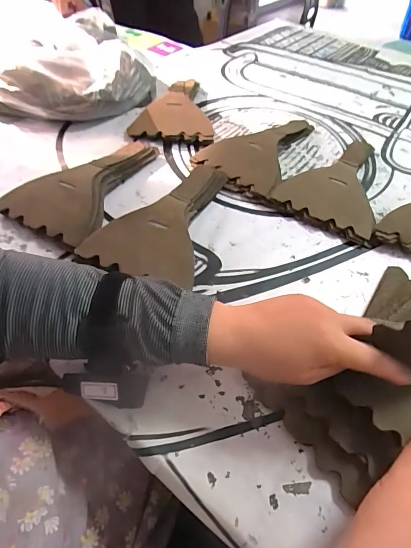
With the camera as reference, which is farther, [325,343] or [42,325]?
[42,325]

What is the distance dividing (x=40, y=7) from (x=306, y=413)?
5.284 ft

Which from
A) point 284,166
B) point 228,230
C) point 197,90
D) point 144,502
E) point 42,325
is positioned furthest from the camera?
point 197,90

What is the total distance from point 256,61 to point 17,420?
0.997 m

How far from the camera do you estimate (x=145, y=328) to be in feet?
0.975

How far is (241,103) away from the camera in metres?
0.777

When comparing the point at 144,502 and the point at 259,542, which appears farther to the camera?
the point at 144,502

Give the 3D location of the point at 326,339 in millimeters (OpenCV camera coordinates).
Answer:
(96, 51, 277)

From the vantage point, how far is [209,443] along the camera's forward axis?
32.6 centimetres

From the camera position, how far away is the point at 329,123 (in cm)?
74.2

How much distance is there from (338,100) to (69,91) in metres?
0.589

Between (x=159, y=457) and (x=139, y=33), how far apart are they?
121.8 cm

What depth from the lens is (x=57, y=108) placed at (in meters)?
0.659

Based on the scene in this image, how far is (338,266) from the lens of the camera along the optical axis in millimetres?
474

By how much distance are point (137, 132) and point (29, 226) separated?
28.6cm

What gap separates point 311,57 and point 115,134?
709 mm

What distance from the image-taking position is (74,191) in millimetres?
500

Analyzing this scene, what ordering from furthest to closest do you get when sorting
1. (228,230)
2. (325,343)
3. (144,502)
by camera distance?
(228,230) > (144,502) > (325,343)

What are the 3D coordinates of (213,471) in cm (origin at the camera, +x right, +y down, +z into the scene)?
(0.8, 17.0, 31.1)

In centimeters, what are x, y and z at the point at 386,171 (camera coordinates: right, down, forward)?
(33.2, -18.9, 63.0)

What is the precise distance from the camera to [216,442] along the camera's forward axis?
326 mm

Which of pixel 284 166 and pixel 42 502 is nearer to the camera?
pixel 42 502

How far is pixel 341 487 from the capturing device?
293 millimetres
